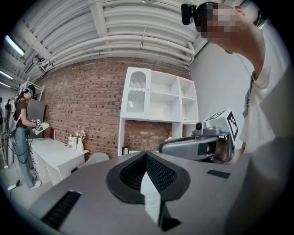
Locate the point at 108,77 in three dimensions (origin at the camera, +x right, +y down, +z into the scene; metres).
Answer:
(-0.653, -0.688, 1.017)

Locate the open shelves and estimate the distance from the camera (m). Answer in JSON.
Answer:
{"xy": [171, 99], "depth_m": 0.901}

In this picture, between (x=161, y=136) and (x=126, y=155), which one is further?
(x=161, y=136)

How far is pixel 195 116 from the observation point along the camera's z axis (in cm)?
84.3

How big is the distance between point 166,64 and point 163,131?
1.37 meters

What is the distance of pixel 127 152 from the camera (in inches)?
32.77

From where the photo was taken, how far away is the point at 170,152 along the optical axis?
0.329ft

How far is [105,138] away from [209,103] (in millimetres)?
1736

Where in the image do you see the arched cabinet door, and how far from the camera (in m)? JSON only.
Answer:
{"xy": [136, 91], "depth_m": 0.717}

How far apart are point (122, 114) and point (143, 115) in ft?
0.69

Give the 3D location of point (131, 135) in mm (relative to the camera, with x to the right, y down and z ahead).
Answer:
(-213, 257, 971)

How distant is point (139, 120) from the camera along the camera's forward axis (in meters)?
0.92

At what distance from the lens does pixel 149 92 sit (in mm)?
733

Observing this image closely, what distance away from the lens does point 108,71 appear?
1032mm

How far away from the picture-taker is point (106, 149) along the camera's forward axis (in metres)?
0.89

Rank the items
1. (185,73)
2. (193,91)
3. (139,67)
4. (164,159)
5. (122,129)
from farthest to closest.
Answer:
(185,73), (139,67), (193,91), (122,129), (164,159)

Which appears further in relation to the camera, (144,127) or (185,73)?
(185,73)

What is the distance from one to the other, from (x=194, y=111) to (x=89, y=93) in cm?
168.5

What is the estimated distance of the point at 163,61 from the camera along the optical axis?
4.007 ft
